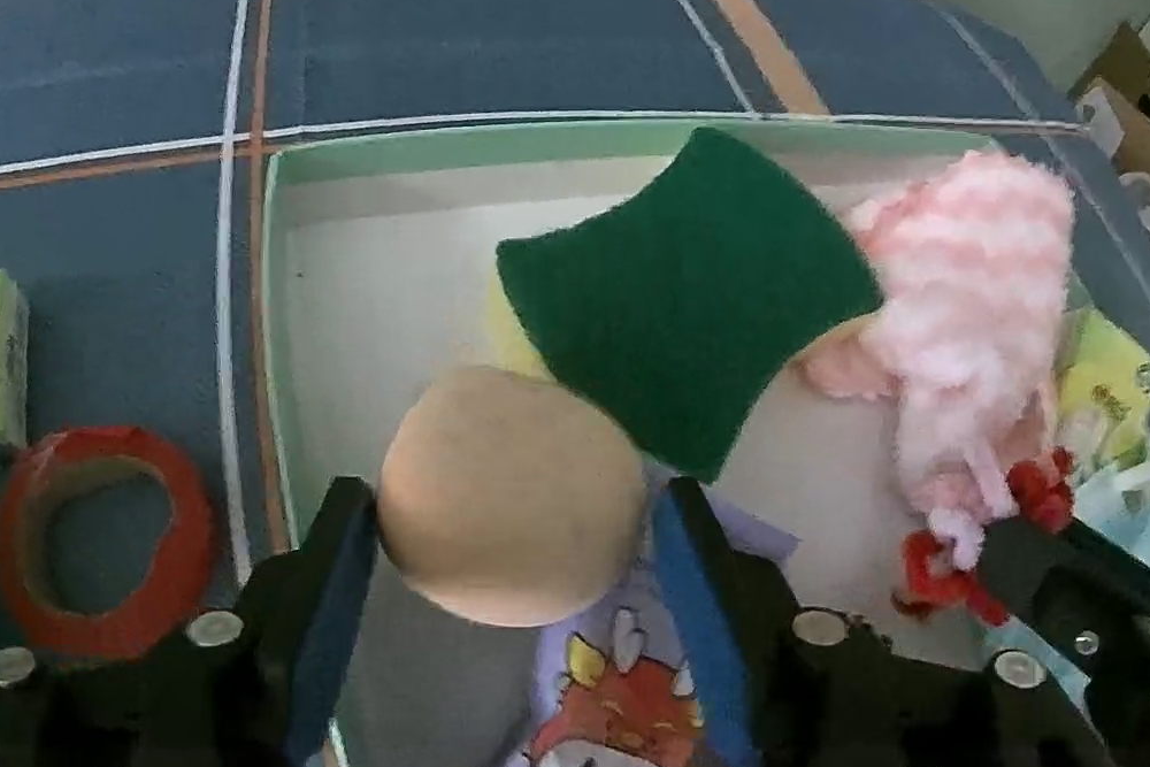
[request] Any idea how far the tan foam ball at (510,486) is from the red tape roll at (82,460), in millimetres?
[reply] about 104 millimetres
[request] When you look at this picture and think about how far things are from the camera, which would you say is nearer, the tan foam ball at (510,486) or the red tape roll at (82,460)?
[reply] the tan foam ball
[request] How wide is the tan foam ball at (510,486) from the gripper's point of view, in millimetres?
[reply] about 45 millimetres
